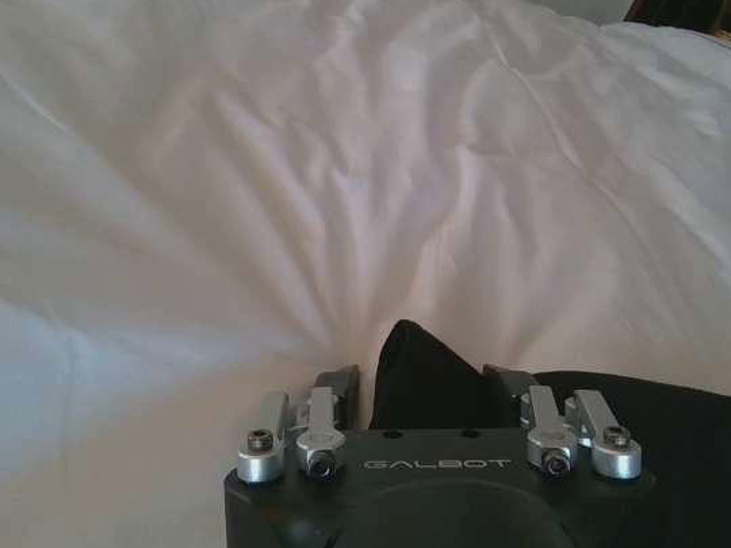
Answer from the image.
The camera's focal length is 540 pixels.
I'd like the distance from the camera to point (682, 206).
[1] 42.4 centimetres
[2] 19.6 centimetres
1
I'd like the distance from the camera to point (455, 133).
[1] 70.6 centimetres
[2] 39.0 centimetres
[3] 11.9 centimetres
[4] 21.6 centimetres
2
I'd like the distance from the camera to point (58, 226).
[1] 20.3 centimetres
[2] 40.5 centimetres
1
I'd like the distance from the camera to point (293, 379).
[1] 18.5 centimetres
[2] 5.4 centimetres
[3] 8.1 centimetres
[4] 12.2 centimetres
1
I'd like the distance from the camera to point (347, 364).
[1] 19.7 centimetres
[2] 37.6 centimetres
1
